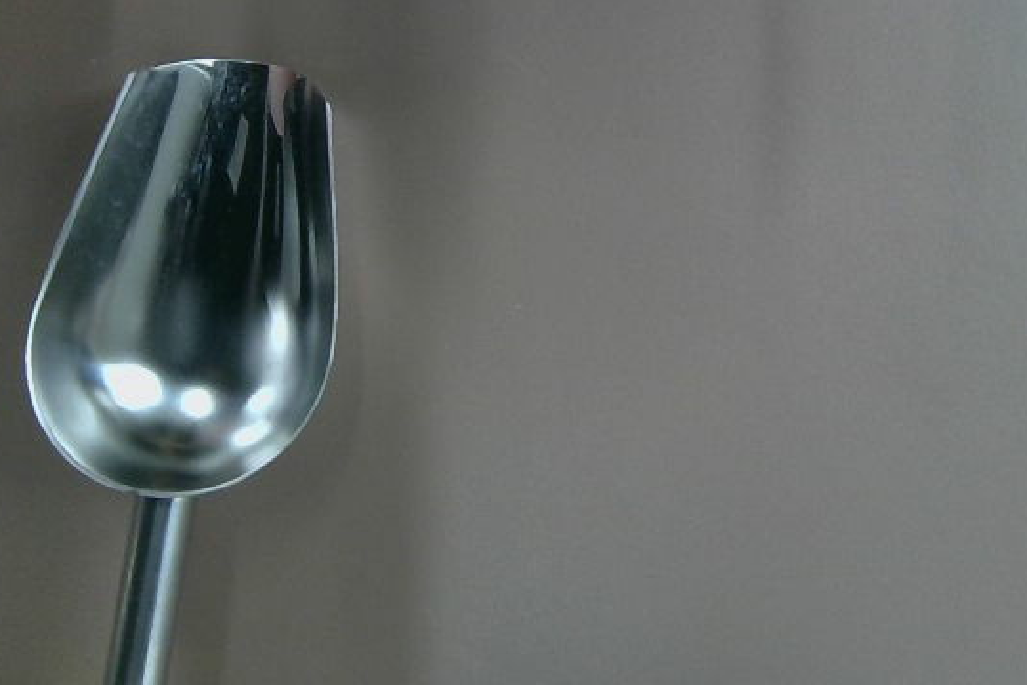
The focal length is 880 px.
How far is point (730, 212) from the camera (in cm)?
33.1
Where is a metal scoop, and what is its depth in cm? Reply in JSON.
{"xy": [182, 336], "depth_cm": 29.2}
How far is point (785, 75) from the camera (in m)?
0.330
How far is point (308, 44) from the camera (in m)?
0.324
